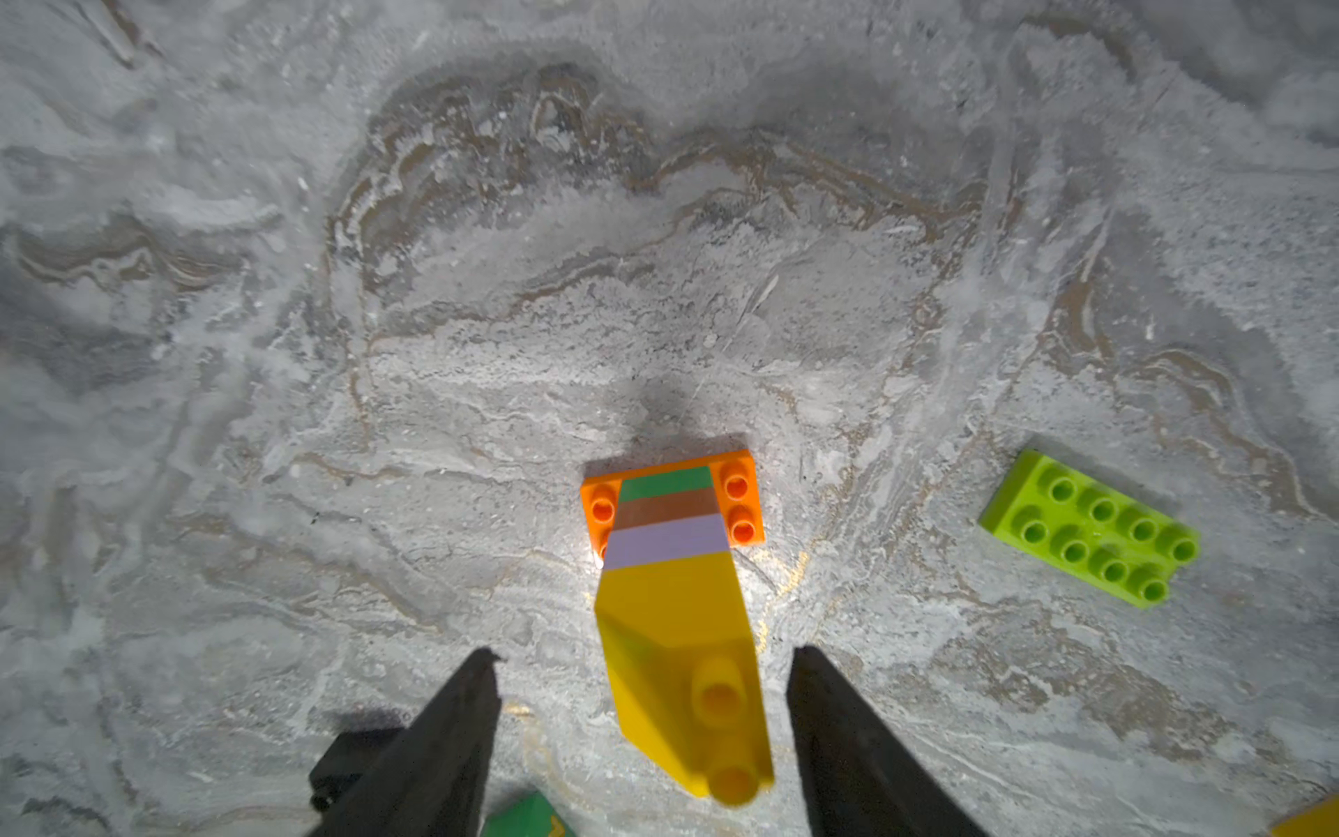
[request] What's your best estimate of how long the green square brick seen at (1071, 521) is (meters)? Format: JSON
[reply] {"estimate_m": 0.067}
